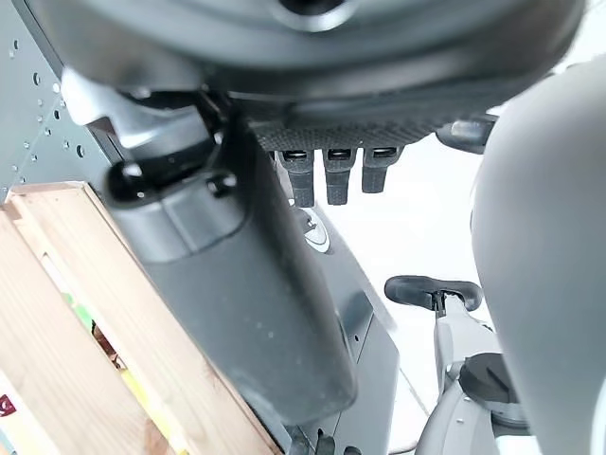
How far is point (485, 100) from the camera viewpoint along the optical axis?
0.06 meters

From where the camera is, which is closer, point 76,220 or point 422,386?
point 76,220

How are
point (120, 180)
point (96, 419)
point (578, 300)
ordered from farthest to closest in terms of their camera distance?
point (96, 419) → point (578, 300) → point (120, 180)

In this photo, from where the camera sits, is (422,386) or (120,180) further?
(422,386)

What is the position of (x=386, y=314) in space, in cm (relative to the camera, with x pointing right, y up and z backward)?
(20.2, -18.8, -67.5)

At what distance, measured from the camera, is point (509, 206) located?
15.0 centimetres

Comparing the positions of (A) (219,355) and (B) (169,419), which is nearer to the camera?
(A) (219,355)

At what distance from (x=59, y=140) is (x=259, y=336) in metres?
0.39

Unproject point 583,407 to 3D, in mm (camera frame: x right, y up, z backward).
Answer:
(120, -73, -118)

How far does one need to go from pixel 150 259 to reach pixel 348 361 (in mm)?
73

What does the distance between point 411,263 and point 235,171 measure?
64.2 cm

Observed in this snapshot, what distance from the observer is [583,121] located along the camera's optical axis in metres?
0.12

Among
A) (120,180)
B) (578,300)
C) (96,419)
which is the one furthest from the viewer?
(96,419)

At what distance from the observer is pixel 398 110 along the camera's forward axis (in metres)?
0.06

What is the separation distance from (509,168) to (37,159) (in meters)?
0.48

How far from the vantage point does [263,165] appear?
0.07m

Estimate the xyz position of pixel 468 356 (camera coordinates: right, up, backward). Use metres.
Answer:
(0.209, -0.153, -0.357)

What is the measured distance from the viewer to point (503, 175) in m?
0.15

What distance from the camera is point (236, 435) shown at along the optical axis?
0.29 metres

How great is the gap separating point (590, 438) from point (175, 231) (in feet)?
0.59

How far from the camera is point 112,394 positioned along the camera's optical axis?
0.785 feet

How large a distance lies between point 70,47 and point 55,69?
384 millimetres

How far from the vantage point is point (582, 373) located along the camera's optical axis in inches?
4.63
